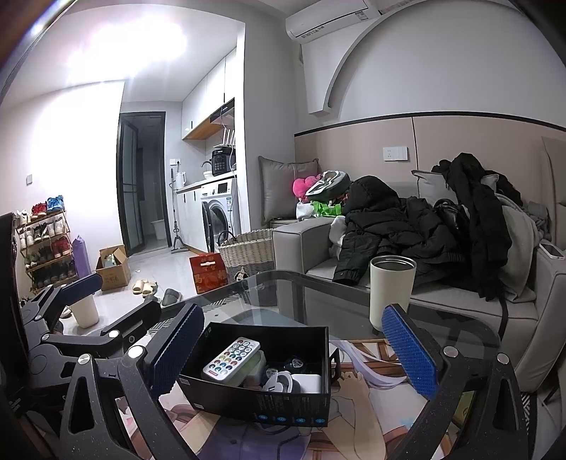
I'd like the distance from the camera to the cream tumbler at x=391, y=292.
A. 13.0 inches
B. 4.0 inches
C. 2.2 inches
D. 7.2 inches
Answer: A
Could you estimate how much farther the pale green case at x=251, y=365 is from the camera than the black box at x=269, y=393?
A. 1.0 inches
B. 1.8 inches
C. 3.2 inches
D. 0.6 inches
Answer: C
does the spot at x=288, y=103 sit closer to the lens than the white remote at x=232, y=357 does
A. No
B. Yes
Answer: A
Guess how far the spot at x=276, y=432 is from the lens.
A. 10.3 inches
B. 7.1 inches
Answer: B
